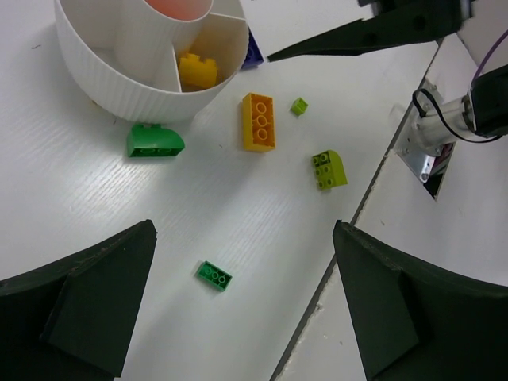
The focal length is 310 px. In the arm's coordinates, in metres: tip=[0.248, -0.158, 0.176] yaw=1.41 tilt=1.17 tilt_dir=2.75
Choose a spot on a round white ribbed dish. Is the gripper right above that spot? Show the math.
Round white ribbed dish: at (94, 75)
Where the gripper would land: (166, 249)
Gap right in the picture ≈ -0.076 m
Gap up in the picture ≈ 0.120 m
Picture right, in the arm's axes = (cos(yaw), sin(yaw)) = (cos(1.41), sin(1.41)) = (0.160, 0.987)
Picture up, in the arm's axes = (-sin(yaw), cos(yaw)) = (-0.987, 0.160)
Move = gap right · picture right + gap up · picture up = -0.076 · (0.160, 0.987) + 0.120 · (-0.987, 0.160) = (-0.131, -0.056) m
Target = tip + move = (0.248, -0.158) + (-0.131, -0.056) = (0.117, -0.214) m
Length of the move = √((-0.131)² + (-0.056)²) = 0.142 m
Lined up (within 0.02 m)? 0.142 ≥ 0.02, so no
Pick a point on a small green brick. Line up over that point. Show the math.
Small green brick: at (210, 273)
Where the gripper would land: (166, 249)
Gap right in the picture ≈ 0.043 m
Gap up in the picture ≈ -0.023 m
Picture right, in the arm's axes = (cos(yaw), sin(yaw)) = (cos(1.41), sin(1.41)) = (0.160, 0.987)
Picture up, in the arm's axes = (-sin(yaw), cos(yaw)) = (-0.987, 0.160)
Move = gap right · picture right + gap up · picture up = 0.043 · (0.160, 0.987) + (-0.023) · (-0.987, 0.160) = (0.030, 0.039) m
Target = tip + move = (0.248, -0.158) + (0.030, 0.039) = (0.278, -0.119) m
Length of the move = √(0.030² + 0.039²) = 0.049 m
Lined up already (within 0.02 m)? 0.049 ≥ 0.02, so no
